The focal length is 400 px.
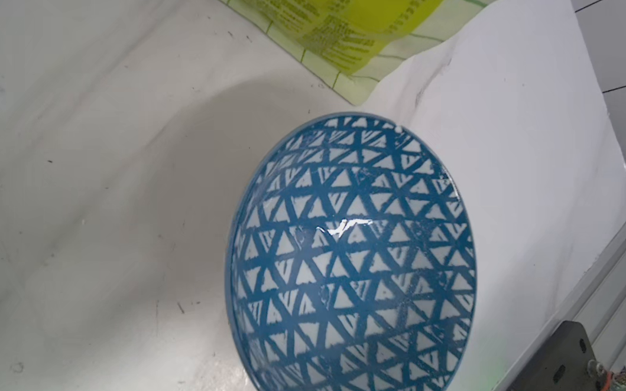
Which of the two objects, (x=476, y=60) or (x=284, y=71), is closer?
(x=284, y=71)

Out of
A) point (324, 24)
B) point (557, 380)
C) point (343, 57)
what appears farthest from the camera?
point (557, 380)

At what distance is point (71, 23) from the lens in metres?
0.149

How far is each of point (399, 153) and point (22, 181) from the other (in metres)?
0.148

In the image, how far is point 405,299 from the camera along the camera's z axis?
0.603 ft

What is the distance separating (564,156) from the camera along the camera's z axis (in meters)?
0.348

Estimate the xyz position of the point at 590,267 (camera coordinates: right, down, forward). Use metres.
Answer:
(0.225, 0.056, 0.358)

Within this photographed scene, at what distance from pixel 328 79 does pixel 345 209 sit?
0.073 m

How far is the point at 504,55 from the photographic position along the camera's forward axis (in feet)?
1.021

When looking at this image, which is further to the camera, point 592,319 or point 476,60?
point 592,319

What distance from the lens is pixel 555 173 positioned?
1.113ft

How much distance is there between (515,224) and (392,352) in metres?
0.176

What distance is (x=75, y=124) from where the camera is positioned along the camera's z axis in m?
0.148

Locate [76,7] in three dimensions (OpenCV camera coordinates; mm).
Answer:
(-96, -71, 151)

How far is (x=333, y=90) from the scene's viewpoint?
21.9 centimetres

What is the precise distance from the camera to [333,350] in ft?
0.573

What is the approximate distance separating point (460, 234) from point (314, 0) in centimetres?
11.0

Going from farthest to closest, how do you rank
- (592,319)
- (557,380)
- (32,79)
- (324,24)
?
(592,319)
(557,380)
(324,24)
(32,79)

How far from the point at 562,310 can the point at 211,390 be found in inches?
11.16

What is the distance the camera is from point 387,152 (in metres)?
0.171

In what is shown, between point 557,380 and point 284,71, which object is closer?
point 284,71

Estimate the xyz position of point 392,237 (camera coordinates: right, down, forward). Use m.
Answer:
(0.034, 0.018, 0.185)

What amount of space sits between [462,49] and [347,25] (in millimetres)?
143
